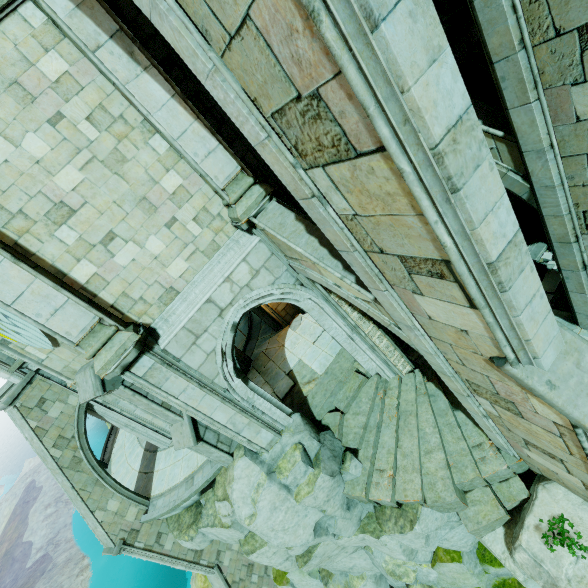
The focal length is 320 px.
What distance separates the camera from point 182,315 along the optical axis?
7097 millimetres

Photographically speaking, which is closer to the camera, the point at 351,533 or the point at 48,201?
the point at 48,201

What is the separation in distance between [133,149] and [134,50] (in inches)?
63.1

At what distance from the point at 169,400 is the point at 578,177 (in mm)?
9403

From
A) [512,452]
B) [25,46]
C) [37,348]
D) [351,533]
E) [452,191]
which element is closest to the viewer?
[452,191]

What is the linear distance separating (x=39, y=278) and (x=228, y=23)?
17.4 ft

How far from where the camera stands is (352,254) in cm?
446

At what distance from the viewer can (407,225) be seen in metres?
3.15

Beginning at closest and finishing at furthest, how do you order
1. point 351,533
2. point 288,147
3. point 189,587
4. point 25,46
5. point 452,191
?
point 452,191
point 288,147
point 25,46
point 351,533
point 189,587

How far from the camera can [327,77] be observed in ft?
7.68

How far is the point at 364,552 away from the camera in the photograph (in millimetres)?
11880

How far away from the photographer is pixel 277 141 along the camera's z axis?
343 centimetres

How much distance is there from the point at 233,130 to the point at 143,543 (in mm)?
15121

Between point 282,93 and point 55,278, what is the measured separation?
5.59 m

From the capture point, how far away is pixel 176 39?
3130 mm

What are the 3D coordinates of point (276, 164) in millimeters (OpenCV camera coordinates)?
(-206, -1537, 3826)

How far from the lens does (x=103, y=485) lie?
12.2 meters

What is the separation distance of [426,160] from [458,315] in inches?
87.8

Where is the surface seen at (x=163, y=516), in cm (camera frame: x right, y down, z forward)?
(-529, 905, 1290)

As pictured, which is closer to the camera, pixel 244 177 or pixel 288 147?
pixel 288 147

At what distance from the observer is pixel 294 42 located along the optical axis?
7.51 ft

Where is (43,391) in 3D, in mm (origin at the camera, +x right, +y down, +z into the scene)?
(-9338, 3644, 11925)

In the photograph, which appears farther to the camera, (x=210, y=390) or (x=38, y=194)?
(x=210, y=390)
